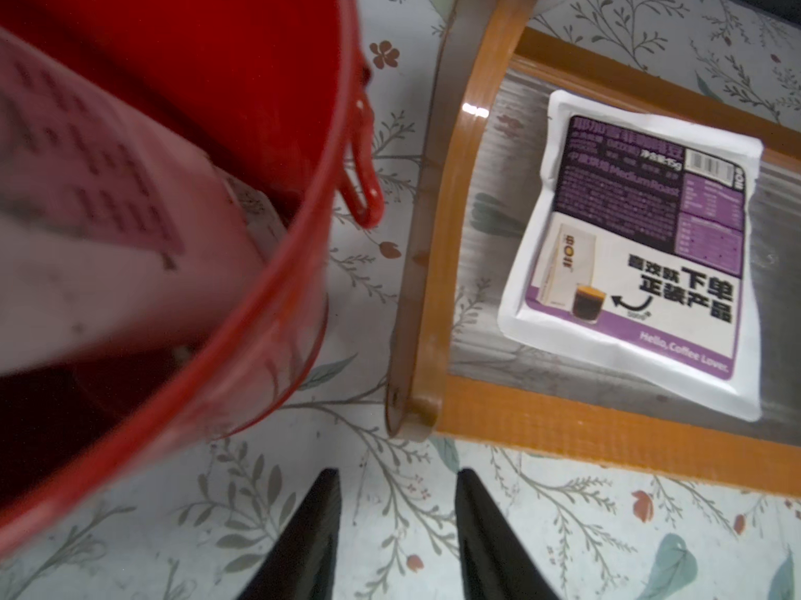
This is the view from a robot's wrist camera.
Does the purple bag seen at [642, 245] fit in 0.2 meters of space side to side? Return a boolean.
true
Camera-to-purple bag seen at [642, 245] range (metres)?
0.142 meters
